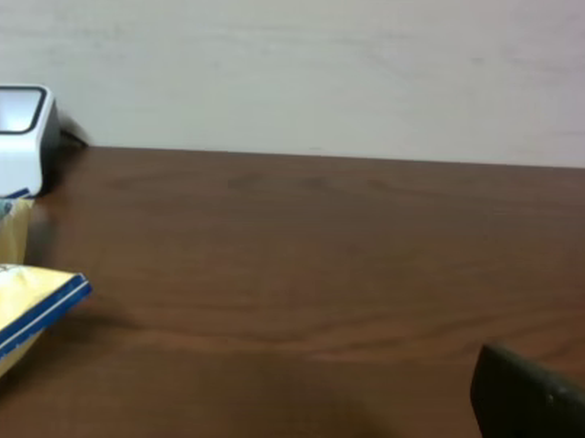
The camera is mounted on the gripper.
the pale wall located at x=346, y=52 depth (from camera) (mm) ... 573
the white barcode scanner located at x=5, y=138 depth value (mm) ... 433
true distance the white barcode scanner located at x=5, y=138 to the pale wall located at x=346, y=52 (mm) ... 392
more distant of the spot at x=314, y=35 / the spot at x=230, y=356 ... spot at x=314, y=35
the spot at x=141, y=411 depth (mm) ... 272
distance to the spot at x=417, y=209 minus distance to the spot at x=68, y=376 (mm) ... 247
